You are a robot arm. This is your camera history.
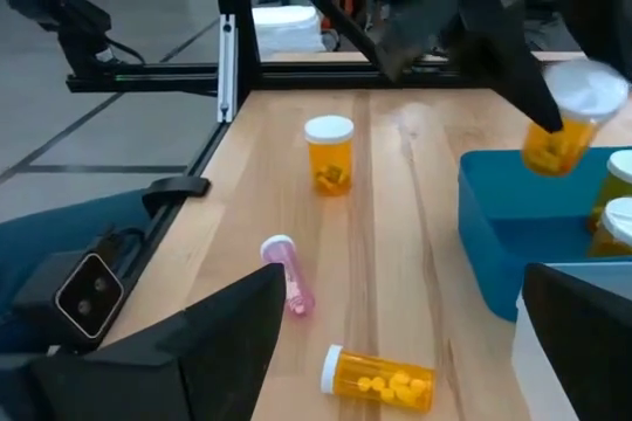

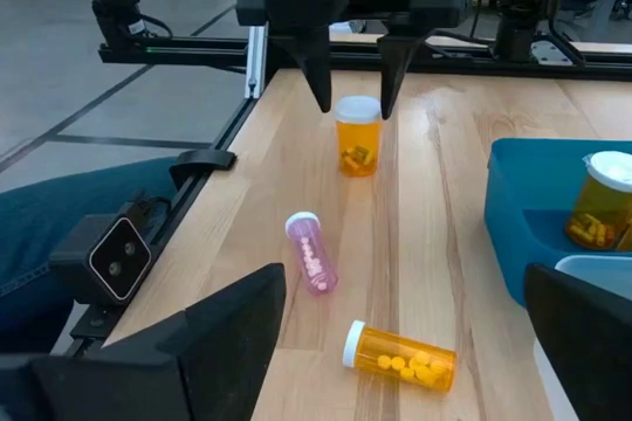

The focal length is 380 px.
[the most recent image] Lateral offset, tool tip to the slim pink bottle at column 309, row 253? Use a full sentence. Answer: The left/right displacement of the slim pink bottle at column 309, row 253 relative to the tool tip is 52 mm left.
